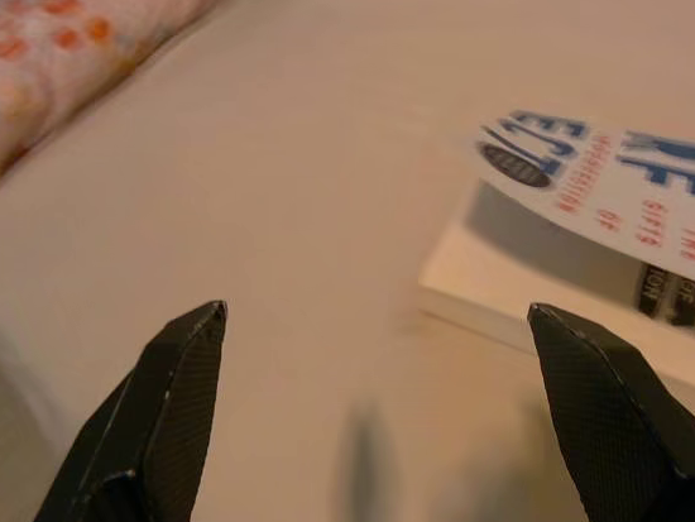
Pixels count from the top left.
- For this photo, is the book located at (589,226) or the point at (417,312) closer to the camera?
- The book located at (589,226).
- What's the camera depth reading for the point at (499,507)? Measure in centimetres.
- 19.7 centimeters.
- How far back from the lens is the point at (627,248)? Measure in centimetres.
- 19.5 centimeters.
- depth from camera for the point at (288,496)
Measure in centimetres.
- 22.1 centimeters.
